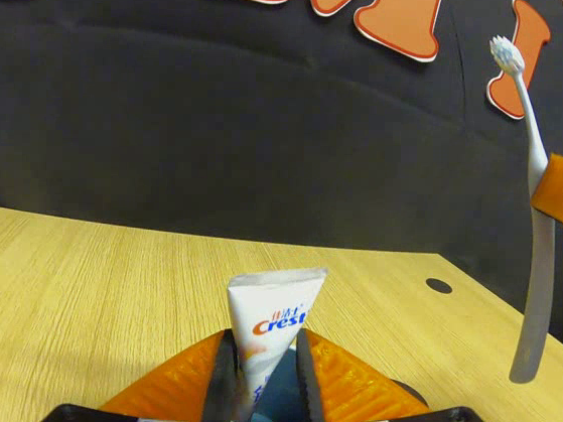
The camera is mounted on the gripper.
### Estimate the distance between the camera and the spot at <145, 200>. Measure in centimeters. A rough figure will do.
The range from the camera to the spot at <145, 200> is 45 centimetres.

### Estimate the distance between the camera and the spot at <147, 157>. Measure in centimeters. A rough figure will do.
The range from the camera to the spot at <147, 157> is 42 centimetres.

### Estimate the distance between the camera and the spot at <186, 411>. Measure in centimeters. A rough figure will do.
The range from the camera to the spot at <186, 411> is 8 centimetres.

